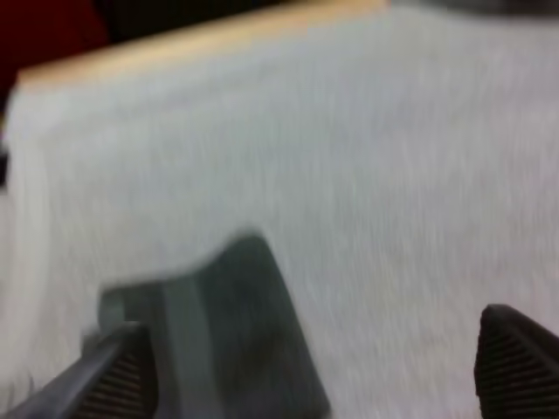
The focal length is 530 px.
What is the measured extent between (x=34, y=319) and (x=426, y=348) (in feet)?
0.951

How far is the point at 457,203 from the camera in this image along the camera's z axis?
1.318ft

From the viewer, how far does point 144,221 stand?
0.427m

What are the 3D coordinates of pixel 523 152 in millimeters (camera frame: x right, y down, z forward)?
(179, -51, 411)

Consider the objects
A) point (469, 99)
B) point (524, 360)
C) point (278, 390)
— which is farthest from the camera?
point (469, 99)

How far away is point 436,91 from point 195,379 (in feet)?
1.018

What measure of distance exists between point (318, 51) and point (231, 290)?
260 millimetres

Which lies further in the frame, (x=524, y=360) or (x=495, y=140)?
(x=495, y=140)

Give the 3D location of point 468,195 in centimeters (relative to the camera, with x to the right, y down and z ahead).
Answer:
(13.4, -1.8, 40.4)

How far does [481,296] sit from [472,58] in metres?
0.231

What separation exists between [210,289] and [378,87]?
23.8 centimetres

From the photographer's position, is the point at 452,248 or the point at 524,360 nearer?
the point at 524,360

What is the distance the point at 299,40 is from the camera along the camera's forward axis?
1.697 ft

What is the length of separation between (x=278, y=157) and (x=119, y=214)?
0.139 m

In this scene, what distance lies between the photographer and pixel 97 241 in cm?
42.5

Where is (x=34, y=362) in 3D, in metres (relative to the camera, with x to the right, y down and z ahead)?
(-0.181, 0.102, 0.379)

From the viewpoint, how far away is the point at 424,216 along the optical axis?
40.0 cm

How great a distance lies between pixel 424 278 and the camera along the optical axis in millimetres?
374

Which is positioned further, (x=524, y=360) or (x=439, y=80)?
(x=439, y=80)

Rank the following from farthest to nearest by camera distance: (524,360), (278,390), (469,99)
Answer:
(469,99) > (278,390) > (524,360)

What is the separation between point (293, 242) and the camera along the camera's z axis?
0.394 metres

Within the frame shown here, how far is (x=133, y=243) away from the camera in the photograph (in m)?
0.415

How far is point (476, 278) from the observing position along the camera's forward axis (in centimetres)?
36.7
